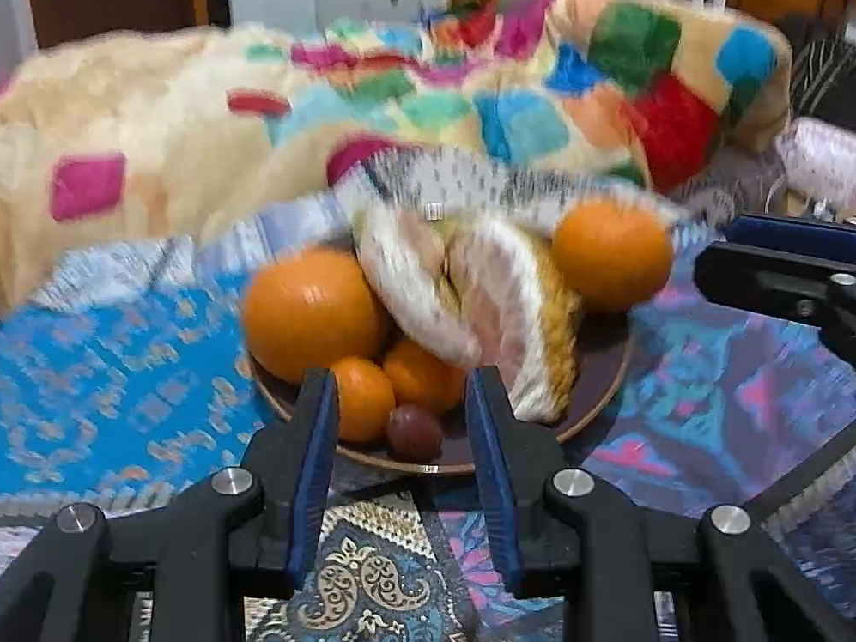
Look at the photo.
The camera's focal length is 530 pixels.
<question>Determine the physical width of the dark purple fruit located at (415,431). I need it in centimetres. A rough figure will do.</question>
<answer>Maybe 2 cm.</answer>
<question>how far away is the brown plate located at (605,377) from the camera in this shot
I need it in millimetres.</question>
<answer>I'd say 222 mm.</answer>
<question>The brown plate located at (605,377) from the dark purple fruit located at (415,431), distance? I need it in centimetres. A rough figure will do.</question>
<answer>Roughly 9 cm.</answer>
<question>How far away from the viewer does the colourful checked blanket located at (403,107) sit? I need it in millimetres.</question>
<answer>638 mm.</answer>
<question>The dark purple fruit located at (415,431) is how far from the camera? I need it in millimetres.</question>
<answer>The dark purple fruit located at (415,431) sits about 189 mm away.</answer>
